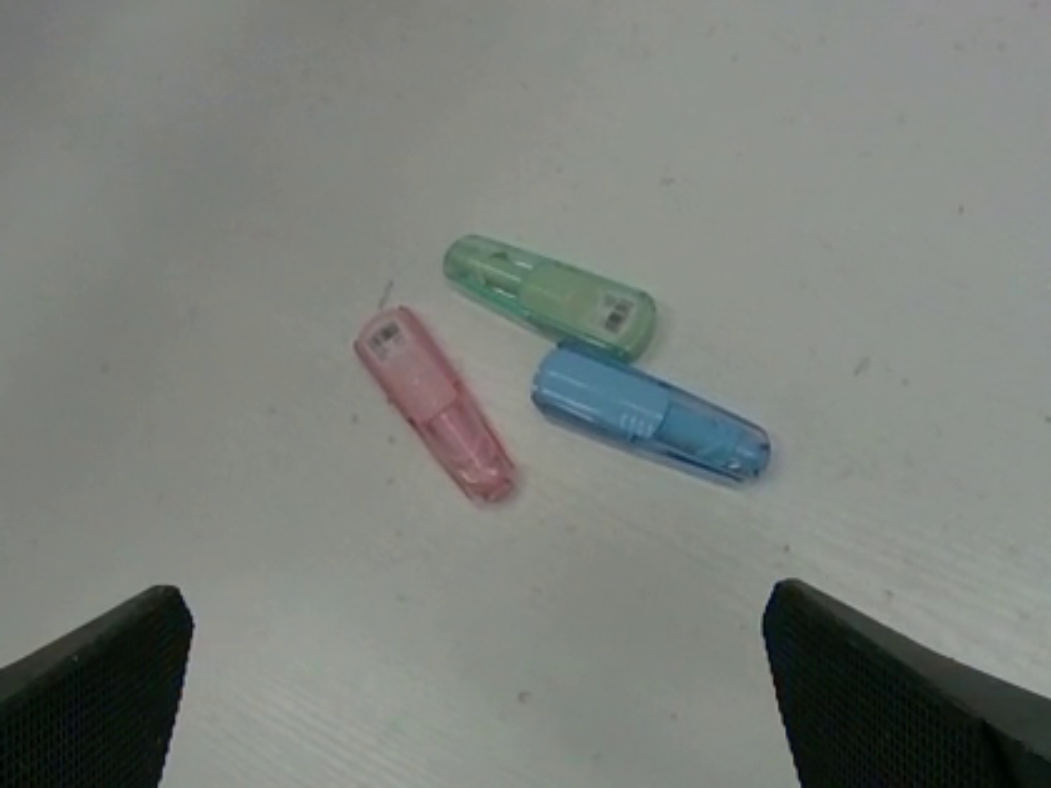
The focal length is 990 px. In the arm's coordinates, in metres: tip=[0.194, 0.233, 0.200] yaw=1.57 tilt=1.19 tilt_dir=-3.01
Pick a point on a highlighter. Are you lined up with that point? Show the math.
Highlighter: at (546, 293)
Where the gripper would land, going straight down: (652, 685)
Offset right in the picture ~ -0.029 m
Offset up in the picture ~ 0.138 m
Picture right, in the arm's axes = (cos(yaw), sin(yaw)) = (cos(1.57), sin(1.57)) = (0.001, 1.000)
Picture up, in the arm's axes = (-sin(yaw), cos(yaw)) = (-1.000, 0.001)
Move = offset right * picture right + offset up * picture up = -0.029 * (0.001, 1.000) + 0.138 * (-1.000, 0.001) = (-0.138, -0.029) m
Target = tip + move = (0.194, 0.233) + (-0.138, -0.029) = (0.056, 0.204) m
Length of the move = sqrt((-0.138)**2 + (-0.029)**2) = 0.141 m
Lined up (within 0.02 m)? 0.141 >= 0.02, so no
